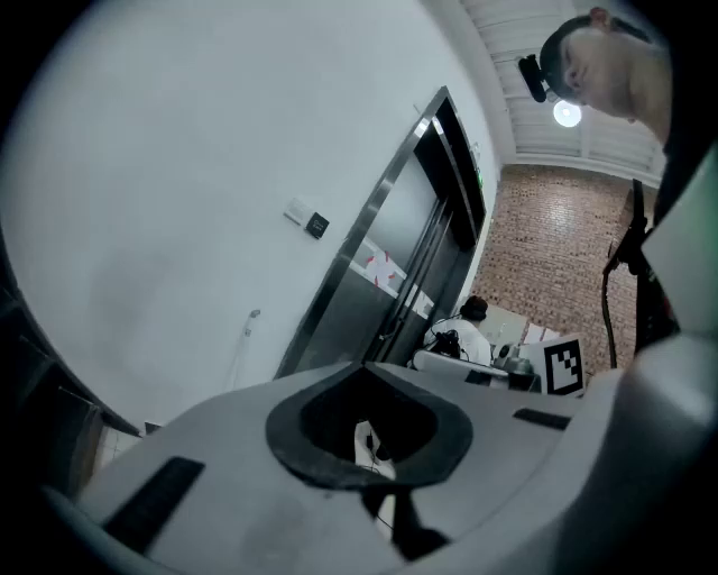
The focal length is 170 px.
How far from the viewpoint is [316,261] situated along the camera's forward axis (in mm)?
779

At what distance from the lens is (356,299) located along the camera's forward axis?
1.27 m

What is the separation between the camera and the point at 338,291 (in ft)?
3.74

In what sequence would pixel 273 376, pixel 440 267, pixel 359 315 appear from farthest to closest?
pixel 440 267 > pixel 359 315 > pixel 273 376

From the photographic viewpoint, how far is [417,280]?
5.787 ft

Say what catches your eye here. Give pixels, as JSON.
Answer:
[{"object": "ceiling lamp", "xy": [568, 112]}]

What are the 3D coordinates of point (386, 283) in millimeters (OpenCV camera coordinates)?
(224, -3, 1470)

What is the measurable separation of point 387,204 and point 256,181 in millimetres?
966

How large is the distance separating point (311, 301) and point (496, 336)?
2.66 meters

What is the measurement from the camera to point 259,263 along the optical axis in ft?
2.01

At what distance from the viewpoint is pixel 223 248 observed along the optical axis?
0.51 meters

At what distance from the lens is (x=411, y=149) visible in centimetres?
93.0

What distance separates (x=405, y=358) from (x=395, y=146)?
2.33m

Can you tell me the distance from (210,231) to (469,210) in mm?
2570

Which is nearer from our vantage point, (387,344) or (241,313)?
(241,313)

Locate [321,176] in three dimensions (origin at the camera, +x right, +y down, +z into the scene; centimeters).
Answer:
(-17.7, -48.1, 67.8)

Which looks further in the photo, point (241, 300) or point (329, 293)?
point (329, 293)

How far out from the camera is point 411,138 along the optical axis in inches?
35.75
